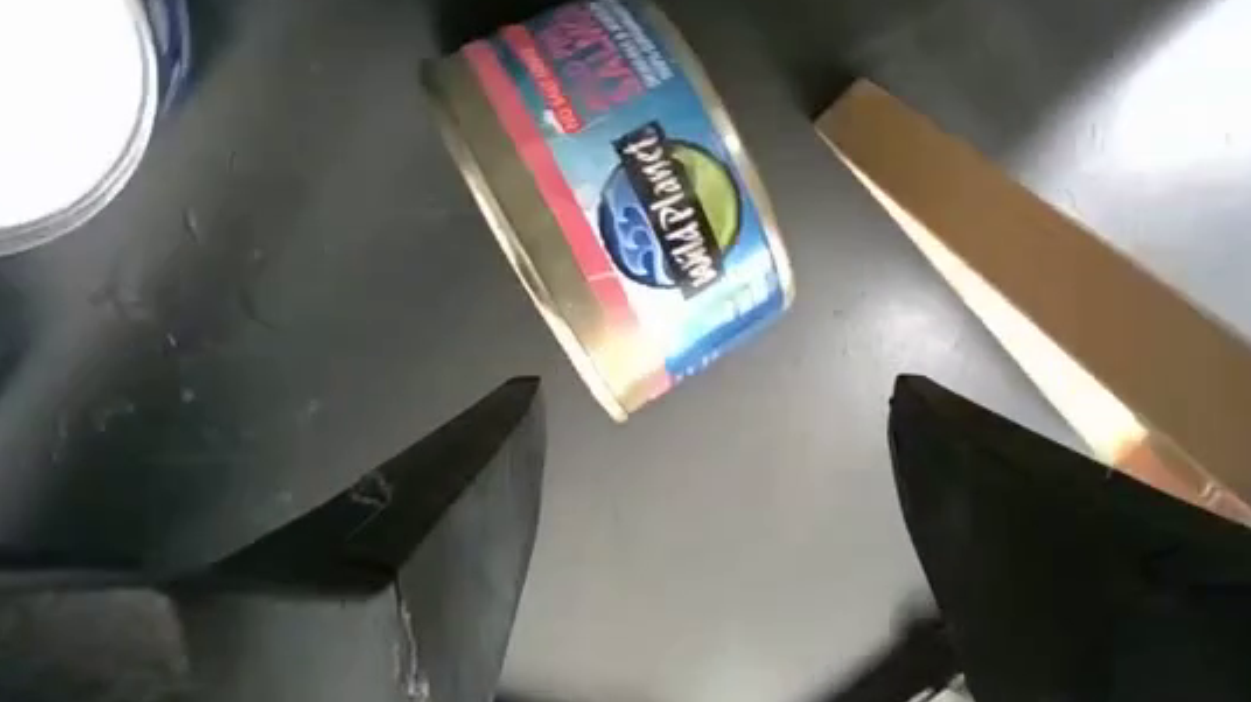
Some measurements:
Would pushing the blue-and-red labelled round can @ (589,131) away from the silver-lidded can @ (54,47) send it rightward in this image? Yes
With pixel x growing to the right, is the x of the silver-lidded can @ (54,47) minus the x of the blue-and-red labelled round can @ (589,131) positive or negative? Negative
